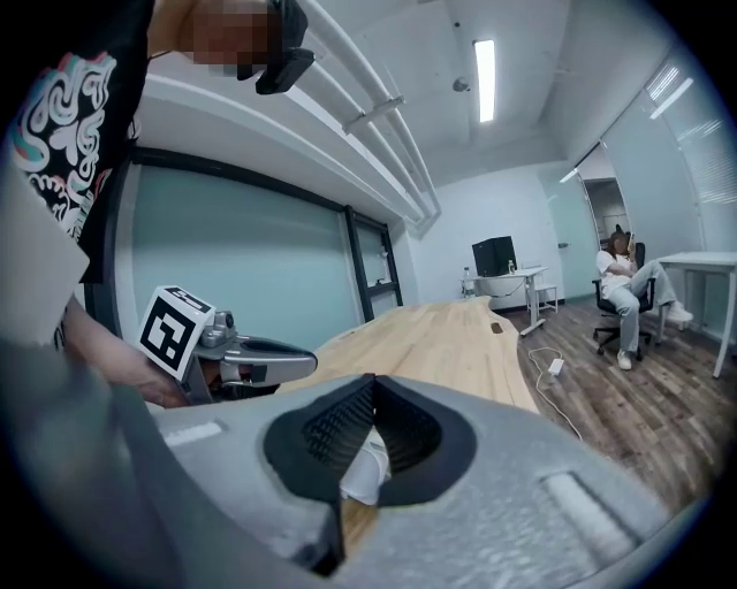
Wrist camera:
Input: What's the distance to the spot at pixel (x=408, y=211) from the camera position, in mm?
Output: 2646 mm.
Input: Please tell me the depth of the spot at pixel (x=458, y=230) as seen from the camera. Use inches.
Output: 114.2 in.
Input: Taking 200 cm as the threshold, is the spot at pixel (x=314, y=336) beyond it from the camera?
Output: Nope.
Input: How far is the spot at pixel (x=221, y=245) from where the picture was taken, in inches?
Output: 28.8 in.
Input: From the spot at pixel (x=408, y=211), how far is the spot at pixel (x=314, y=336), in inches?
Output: 94.0 in.
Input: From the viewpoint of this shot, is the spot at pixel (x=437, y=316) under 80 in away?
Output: Yep.
